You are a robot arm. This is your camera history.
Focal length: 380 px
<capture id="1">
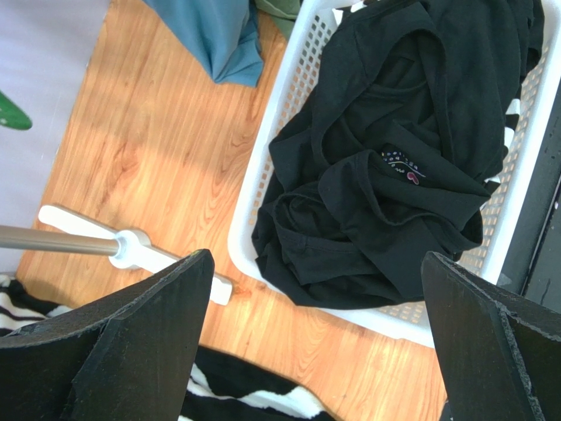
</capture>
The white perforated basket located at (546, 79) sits 31.6 centimetres from the camera.
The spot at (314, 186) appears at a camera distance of 35.0 centimetres.
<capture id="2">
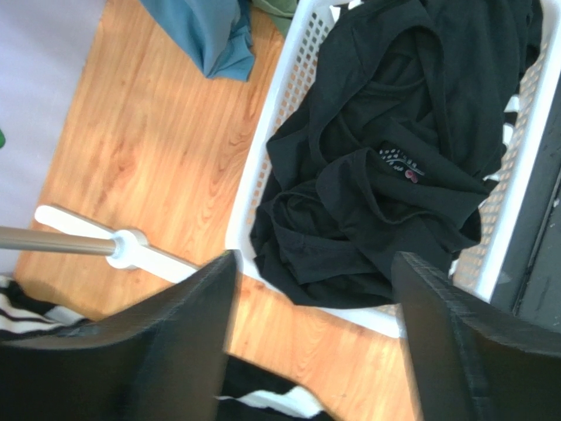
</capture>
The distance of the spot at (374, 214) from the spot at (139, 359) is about 26.6 centimetres.
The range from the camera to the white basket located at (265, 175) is 42.6 centimetres.
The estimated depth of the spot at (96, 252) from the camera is 52.9 centimetres.
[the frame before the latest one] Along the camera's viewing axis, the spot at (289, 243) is 34.7 centimetres out.
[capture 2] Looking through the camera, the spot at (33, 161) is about 66.8 centimetres away.
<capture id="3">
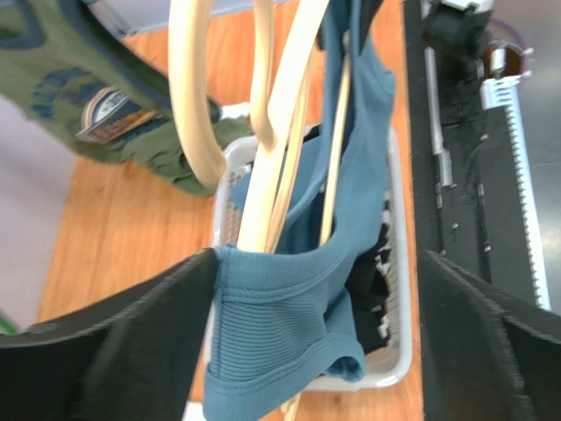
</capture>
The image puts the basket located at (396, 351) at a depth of 42.7 centimetres.
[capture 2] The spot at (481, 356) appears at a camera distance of 6.8 centimetres.
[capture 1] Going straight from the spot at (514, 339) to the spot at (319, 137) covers 27.8 centimetres.
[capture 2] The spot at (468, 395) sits 7.3 centimetres from the camera.
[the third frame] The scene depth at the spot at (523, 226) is 49.5 centimetres.
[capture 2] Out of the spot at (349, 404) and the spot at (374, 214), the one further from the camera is the spot at (349, 404).
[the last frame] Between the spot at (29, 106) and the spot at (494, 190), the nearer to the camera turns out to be the spot at (494, 190).
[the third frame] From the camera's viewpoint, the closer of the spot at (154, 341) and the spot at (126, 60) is the spot at (154, 341).
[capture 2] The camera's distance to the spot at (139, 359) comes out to 7.0 centimetres.
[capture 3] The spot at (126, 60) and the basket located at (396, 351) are 46.4 centimetres apart.
